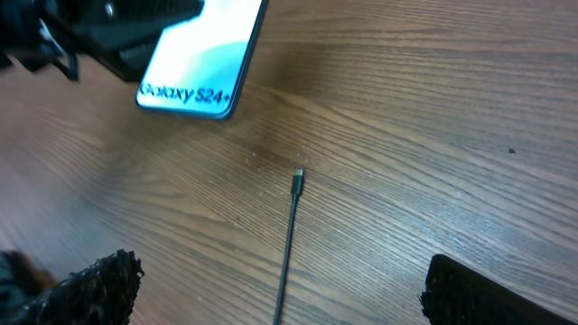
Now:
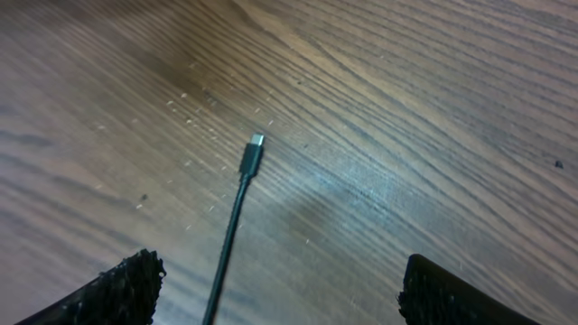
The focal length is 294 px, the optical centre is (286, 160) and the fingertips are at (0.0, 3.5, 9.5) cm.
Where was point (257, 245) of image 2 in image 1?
[307, 237]
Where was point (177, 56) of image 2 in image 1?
[248, 133]
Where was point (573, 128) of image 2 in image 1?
[518, 123]
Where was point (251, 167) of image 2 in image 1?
[297, 189]
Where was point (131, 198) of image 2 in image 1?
[231, 220]
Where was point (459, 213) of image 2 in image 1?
[441, 197]
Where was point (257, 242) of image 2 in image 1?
[307, 236]
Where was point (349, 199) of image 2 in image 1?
[362, 200]
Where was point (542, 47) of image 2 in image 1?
[484, 73]
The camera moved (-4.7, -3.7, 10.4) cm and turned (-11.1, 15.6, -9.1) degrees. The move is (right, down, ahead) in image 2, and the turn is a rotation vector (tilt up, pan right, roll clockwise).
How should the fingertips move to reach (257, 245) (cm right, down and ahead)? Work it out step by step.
In image 1: (307, 237)
Lens distortion: small
Corrected for the turn = (307, 237) rotated by (11.1, -15.6, 9.1) degrees = (219, 175)
Parallax in y = 175 - 245 = -70 px
Pixels from centre = 175 - 160 = 15 px
Depth = (focal length · move down - pixels from centre · move ahead) / parallax = (294 · (-3.7) - 15 · 10.4) / (-70) = (-1087.8 - 156) / (-70) = -1243.8 / (-70) = 17.8 cm
Right of the camera = (x - centre x) · depth / focal length = (257 - 286) · 17.8 / 294 = -1.8 cm
Down from the camera = (y - centre y) · depth / focal length = (245 - 160) · 17.8 / 294 = 5.1 cm
Offset = (right, down, depth) - fingertips = (-1.8, 5.1, 17.8) - (0.0, 3.5, 9.5) = (-1.8, 1.6, 8.3) cm
Would closing now pinch that exact spot? no
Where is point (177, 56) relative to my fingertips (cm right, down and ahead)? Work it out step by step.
In image 1: (248, 133)
Lens distortion: small
Corrected for the turn = (248, 133) rotated by (11.1, -15.6, 9.1) degrees = (168, 56)
Parallax in x = 168 - 177 = -9 px, too small to triangulate
Depth ≈ 21.1 cm
Right of the camera ≈ -7.9 cm
Down from the camera ≈ -7.6 cm
Offset = (right, down, depth) - fingertips = (-7.9, -7.6, 21.1) - (0.0, 3.5, 9.5) = (-7.9, -11.1, 11.6) cm
Would closing now pinch that exact spot? no
